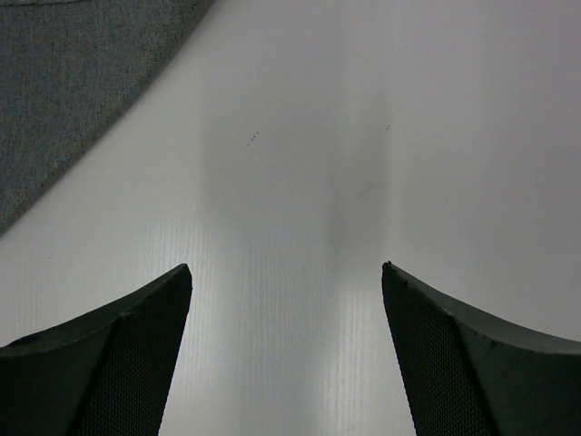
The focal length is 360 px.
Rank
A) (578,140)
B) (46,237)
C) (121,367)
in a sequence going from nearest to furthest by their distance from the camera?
(121,367) < (578,140) < (46,237)

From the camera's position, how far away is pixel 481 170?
0.876 feet

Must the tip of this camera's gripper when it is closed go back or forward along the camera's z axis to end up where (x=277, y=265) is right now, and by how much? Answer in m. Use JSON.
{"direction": "forward", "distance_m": 0.130}

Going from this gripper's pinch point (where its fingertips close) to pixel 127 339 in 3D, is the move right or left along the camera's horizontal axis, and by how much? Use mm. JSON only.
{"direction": "left", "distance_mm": 39}

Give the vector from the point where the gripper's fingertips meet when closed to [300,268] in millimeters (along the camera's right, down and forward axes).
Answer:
(11, 18, 129)

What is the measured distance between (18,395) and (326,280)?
0.764ft

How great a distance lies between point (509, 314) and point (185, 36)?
0.33 metres

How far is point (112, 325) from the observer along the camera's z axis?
0.08 m

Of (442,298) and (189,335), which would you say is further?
(189,335)

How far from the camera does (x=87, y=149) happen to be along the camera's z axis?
0.957ft

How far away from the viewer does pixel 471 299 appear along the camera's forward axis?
267 millimetres

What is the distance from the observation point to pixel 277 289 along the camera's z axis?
0.28m

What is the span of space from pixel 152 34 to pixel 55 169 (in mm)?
136

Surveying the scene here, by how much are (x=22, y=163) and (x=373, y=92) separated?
0.968 feet

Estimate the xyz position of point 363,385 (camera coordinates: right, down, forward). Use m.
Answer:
(0.058, 0.129, 0.273)

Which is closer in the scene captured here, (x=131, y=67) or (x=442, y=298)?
(x=442, y=298)

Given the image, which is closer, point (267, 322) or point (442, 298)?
point (442, 298)

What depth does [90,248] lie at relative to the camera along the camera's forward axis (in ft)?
0.96

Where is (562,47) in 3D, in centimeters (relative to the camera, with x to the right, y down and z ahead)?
(20.5, -12.8, 26.3)

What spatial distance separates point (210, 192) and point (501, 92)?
23.7 cm

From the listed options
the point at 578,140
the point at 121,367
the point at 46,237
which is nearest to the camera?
the point at 121,367

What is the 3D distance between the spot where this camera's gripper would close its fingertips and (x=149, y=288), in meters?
0.06

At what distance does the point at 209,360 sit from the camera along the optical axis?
28.3cm

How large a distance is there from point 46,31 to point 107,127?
9.9 centimetres

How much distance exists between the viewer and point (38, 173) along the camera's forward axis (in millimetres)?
294

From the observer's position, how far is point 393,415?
0.890 ft

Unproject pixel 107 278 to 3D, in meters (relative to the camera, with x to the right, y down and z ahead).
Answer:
(-0.149, 0.049, 0.291)
